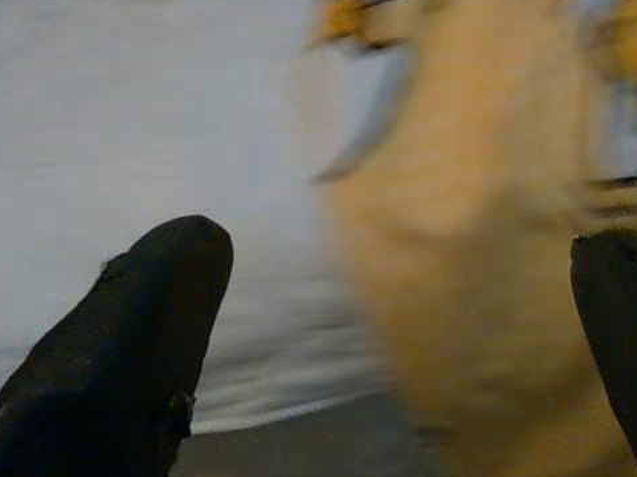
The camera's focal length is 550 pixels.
### Find the depth of the spot at pixel (415, 153).
34.0 cm

### Say how far the spot at pixel (477, 35) is from the spot at pixel (392, 220).
15.6 cm

### Please determine whether the spot at pixel (477, 35) is closer to the camera than the spot at pixel (615, 151).
No

### What's the camera's distance to the spot at pixel (259, 333)?
36.2 cm

### The spot at pixel (419, 155) from the spot at pixel (615, 151), distance?
12.0 cm

### Camera distance of the spot at pixel (392, 220)?
33.0 cm

